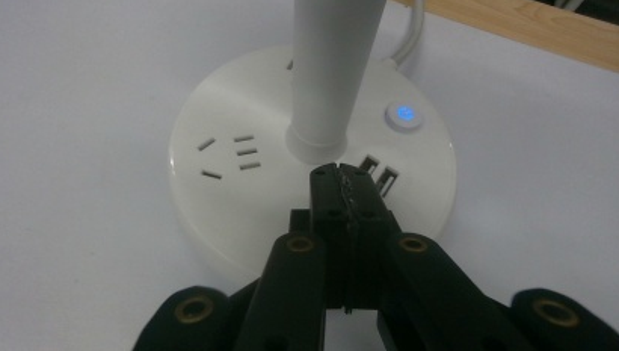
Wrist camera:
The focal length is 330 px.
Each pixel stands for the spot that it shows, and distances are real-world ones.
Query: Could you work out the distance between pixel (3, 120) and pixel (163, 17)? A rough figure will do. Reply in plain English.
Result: My estimate is 103 mm.
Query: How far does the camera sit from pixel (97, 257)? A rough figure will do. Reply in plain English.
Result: Its depth is about 130 mm.
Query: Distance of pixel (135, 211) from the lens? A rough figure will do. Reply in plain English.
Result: Roughly 141 mm from the viewpoint.
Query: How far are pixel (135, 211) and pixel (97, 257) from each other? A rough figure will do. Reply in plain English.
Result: About 23 mm apart.
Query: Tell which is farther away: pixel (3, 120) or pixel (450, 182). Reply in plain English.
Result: Looks like pixel (3, 120).
